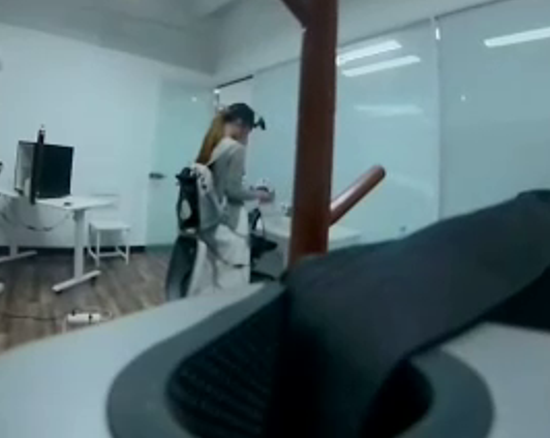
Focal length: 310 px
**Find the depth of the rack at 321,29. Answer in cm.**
22.8 cm

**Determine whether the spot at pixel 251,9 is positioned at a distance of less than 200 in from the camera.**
yes

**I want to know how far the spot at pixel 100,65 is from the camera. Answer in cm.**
330.9 cm

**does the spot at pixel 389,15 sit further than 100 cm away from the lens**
yes

